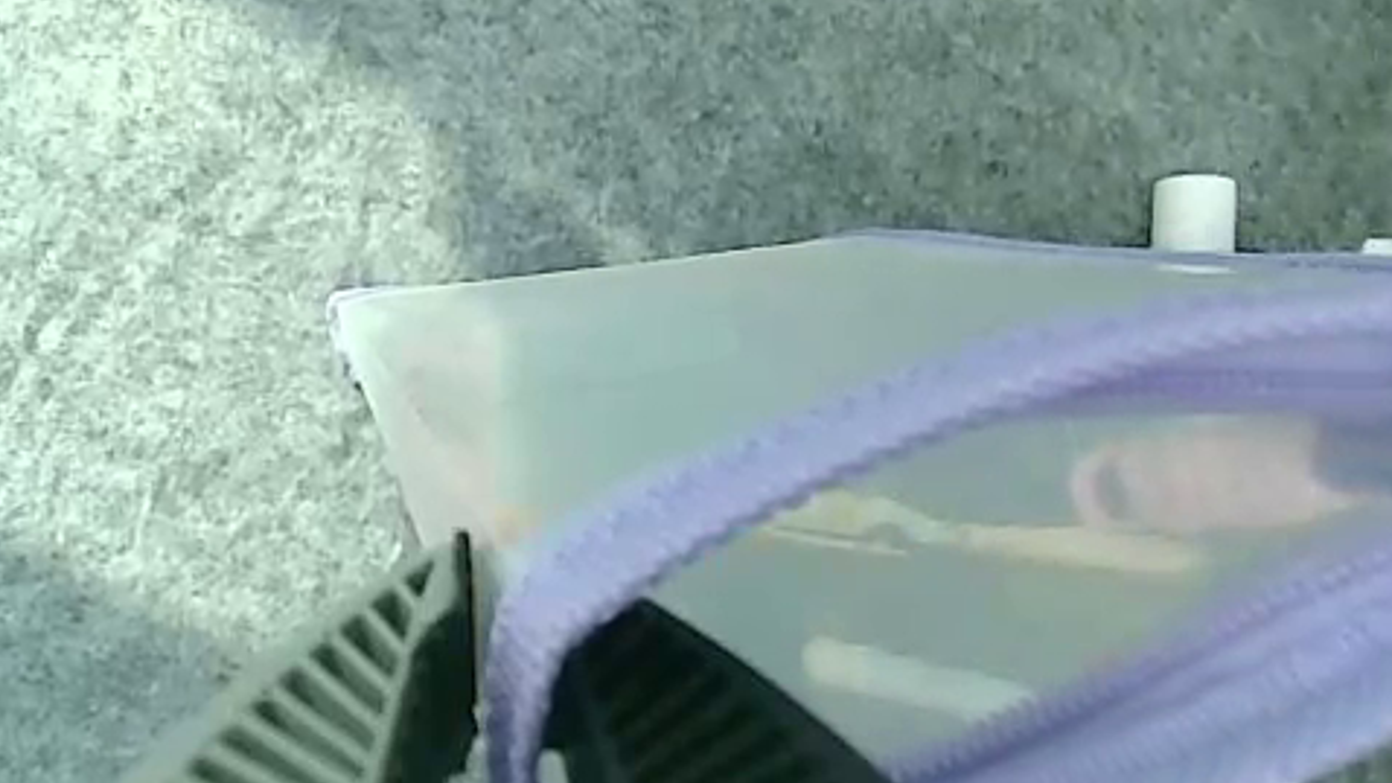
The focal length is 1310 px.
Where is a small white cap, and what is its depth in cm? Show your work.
Pixel: (1192, 205)
Endpoints: (1193, 176), (1193, 251)
Apparent size = 251 - 176 = 75 px
Real size ~ 1.9 cm
Depth = focal length * real size / apparent size = 1310 * 1.9 / 75 = 33.2 cm
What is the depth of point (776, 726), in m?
0.10
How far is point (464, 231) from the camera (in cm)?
30.6
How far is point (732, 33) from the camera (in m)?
0.33
